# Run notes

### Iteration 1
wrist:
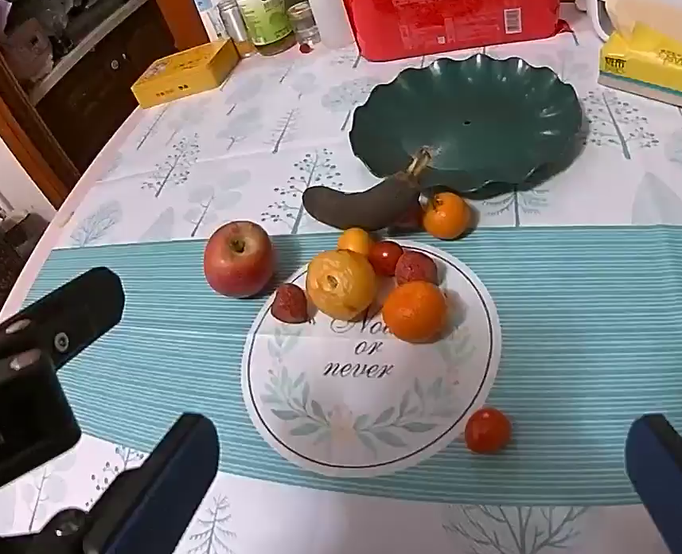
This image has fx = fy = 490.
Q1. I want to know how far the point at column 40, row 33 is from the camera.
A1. Approx. 1.295 metres

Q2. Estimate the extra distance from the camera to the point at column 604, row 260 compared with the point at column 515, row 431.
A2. Approx. 0.054 metres

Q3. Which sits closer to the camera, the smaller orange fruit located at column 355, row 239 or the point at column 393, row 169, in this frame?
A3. The smaller orange fruit located at column 355, row 239

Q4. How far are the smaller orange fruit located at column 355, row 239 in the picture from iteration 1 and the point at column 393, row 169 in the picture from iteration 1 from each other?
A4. Approx. 0.105 metres


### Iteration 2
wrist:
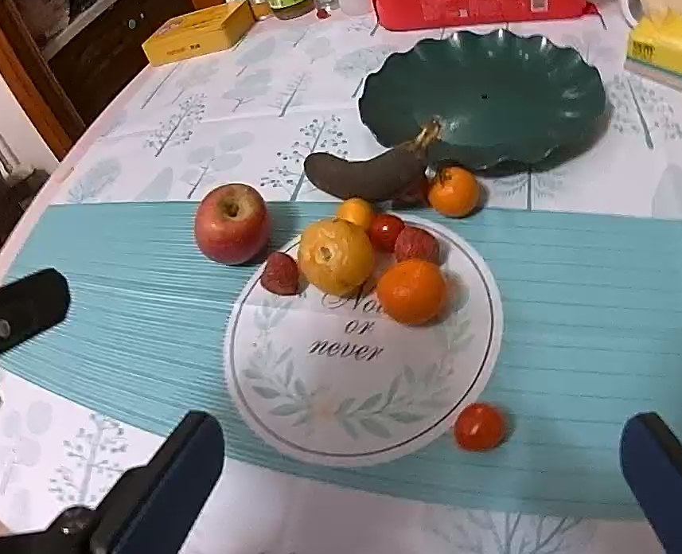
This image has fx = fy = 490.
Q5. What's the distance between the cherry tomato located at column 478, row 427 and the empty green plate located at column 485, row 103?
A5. Approx. 0.330 metres

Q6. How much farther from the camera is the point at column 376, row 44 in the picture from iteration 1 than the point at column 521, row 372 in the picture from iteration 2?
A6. 0.329 metres

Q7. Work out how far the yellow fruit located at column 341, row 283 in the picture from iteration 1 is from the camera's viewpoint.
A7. Approx. 0.359 metres

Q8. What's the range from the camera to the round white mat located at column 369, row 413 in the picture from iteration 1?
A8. Approx. 0.335 metres

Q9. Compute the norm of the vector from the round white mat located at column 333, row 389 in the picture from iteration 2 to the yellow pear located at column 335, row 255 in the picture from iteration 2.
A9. Approx. 0.091 metres

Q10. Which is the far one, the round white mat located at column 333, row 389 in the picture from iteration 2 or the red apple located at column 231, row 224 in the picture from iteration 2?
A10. The red apple

